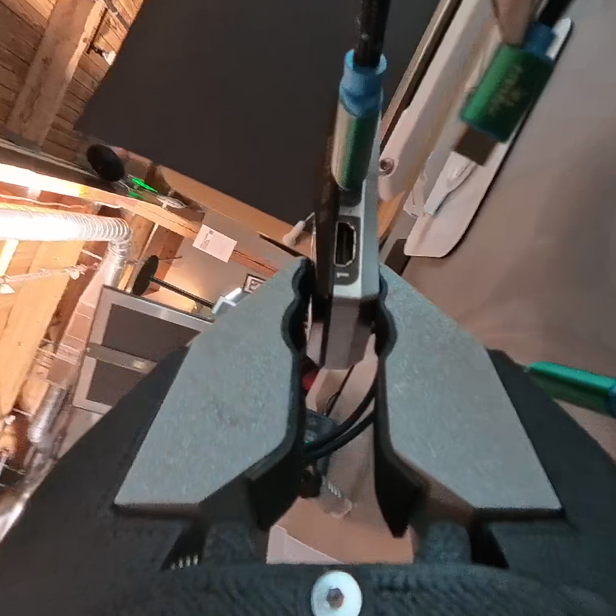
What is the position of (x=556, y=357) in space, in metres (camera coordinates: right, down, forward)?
(0.112, 0.022, 0.180)

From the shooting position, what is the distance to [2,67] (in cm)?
346.1

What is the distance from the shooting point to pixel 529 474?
66mm

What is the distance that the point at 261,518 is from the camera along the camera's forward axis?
0.073 metres

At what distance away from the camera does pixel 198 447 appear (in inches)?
2.92

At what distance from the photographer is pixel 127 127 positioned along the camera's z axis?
456 mm

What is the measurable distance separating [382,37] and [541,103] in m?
0.307

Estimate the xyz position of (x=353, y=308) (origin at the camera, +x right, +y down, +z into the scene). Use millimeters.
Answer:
(13, 0, 113)

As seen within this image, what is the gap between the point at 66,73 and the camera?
12.228 ft

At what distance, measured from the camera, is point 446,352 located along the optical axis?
3.58 inches

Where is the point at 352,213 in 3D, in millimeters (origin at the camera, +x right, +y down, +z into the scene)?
(14, -27, 118)

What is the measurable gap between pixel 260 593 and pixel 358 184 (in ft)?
0.322

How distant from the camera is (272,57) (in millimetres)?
354

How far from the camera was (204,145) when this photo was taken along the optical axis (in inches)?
14.69
